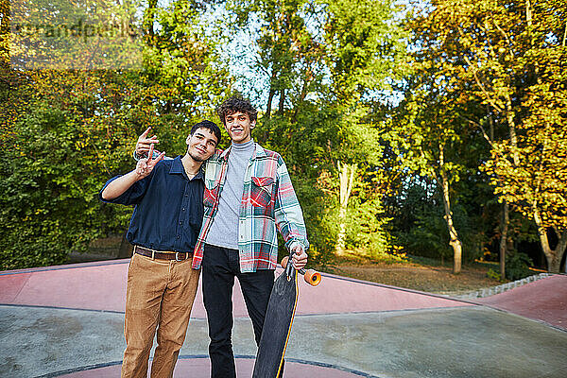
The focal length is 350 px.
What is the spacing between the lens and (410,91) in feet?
40.6

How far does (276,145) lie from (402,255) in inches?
335

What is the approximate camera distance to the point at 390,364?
10.8 ft

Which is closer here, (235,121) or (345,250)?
(235,121)

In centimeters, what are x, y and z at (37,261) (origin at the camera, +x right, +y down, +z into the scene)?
(-530, 156, 755)

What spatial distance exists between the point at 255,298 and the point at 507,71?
38.0 ft

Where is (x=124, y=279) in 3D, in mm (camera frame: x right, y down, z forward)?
(-2259, 1280, 4973)

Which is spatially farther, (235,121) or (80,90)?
(80,90)

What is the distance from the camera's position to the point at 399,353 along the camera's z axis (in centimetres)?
359

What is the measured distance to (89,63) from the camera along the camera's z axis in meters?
8.11

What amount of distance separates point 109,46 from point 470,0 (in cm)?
968

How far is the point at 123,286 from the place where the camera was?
191 inches

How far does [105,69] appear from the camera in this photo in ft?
27.5

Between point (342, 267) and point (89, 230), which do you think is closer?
point (89, 230)

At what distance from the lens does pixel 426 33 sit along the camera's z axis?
12.0m

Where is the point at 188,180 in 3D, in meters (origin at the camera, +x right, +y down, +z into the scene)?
(-0.56, -0.05, 2.08)

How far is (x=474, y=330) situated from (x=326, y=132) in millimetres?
6055

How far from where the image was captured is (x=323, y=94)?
32.8 feet

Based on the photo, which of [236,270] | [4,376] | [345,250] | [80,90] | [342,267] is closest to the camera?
[236,270]

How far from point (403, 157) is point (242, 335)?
10522mm

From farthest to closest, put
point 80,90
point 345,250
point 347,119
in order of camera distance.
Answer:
1. point 345,250
2. point 347,119
3. point 80,90

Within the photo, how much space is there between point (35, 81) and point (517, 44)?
12.2 metres

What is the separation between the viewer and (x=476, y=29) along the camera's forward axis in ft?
36.1
